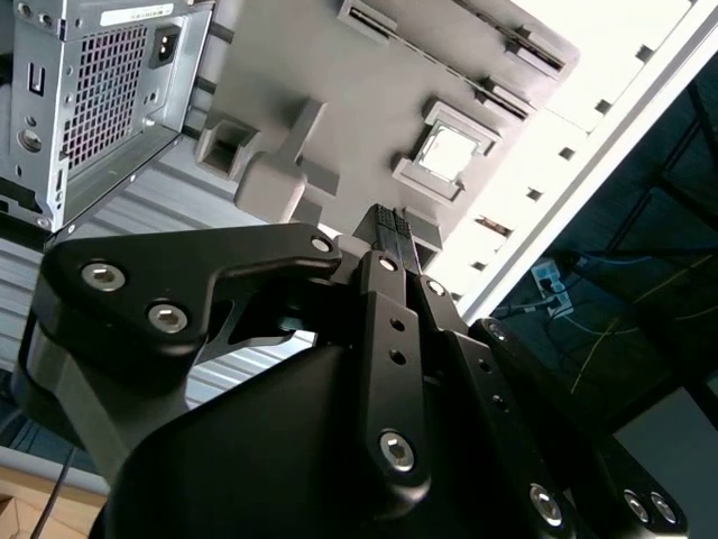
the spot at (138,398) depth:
7.0 cm
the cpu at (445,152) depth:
33.0 cm
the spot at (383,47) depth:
30.5 cm
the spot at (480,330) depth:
12.1 cm
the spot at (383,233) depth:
15.3 cm
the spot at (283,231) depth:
11.3 cm
